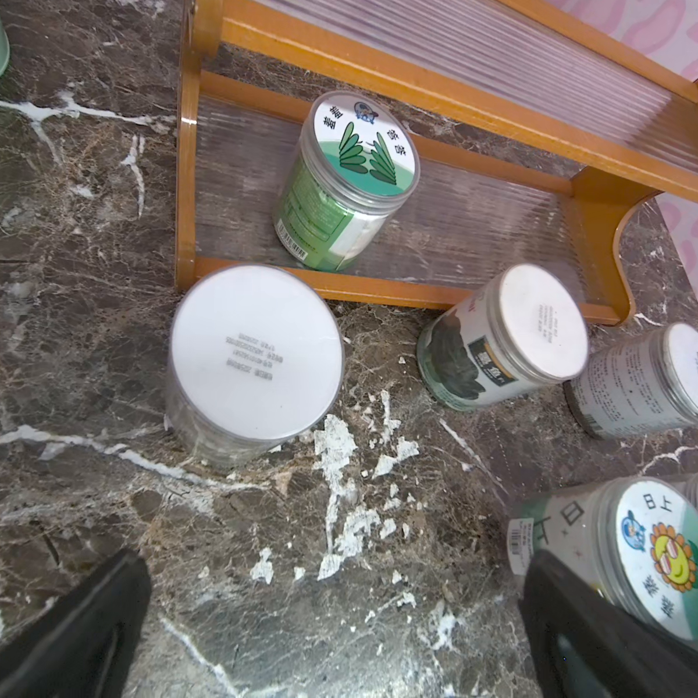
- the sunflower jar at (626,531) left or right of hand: right
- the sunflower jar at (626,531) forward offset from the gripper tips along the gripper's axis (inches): 3
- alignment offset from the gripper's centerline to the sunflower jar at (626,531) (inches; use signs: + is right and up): 6, -4
